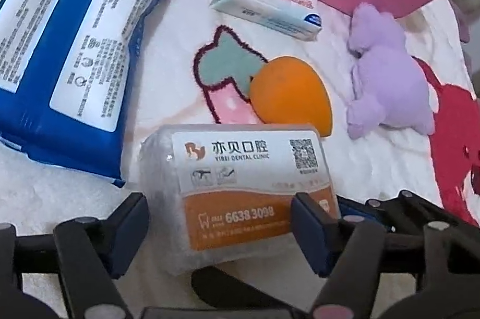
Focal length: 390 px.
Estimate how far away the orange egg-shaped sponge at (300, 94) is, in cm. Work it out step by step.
Actual size: about 4.6 cm
Edge pixels: (250, 83), (330, 102)
Size in the image = sqrt((330 - 250)^2 + (102 - 83)^2) = 82 px
Depth = focal length * actual size / size in the image = 390 * 4.6 / 82 = 21.9 cm
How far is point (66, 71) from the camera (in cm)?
15.3
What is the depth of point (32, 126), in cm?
14.0
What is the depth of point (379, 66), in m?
0.269
